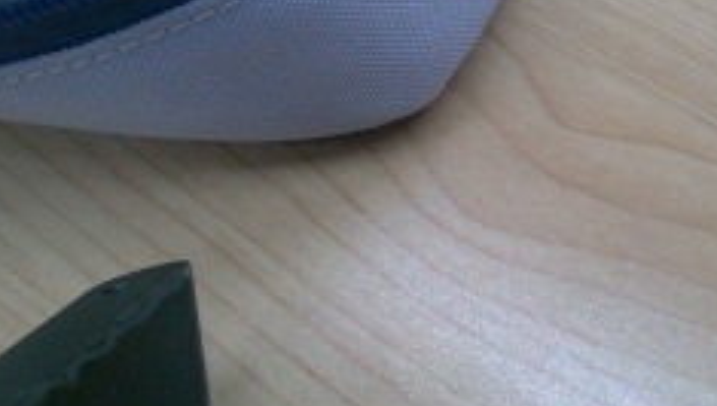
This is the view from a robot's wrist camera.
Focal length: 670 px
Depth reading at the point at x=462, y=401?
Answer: approx. 9.4 centimetres
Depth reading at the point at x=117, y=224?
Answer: approx. 11.8 centimetres
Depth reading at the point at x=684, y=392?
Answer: approx. 8.9 centimetres
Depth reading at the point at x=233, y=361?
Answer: approx. 10.3 centimetres
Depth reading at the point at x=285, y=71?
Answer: approx. 9.9 centimetres
